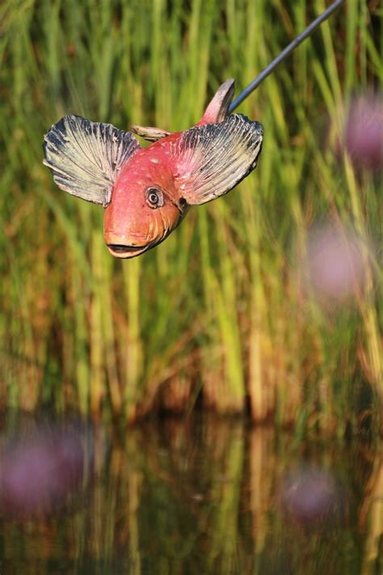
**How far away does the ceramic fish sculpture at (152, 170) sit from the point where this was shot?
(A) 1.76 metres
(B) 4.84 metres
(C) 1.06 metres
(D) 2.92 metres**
(A)

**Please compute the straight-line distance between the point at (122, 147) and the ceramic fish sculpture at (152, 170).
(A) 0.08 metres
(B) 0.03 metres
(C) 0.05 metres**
(C)

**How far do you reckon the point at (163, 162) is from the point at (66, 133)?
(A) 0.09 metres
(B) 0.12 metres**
(B)

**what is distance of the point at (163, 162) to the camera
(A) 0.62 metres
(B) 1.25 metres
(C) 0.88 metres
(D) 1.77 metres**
(D)

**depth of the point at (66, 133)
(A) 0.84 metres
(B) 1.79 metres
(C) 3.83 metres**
(B)

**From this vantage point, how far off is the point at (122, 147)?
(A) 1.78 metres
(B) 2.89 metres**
(A)

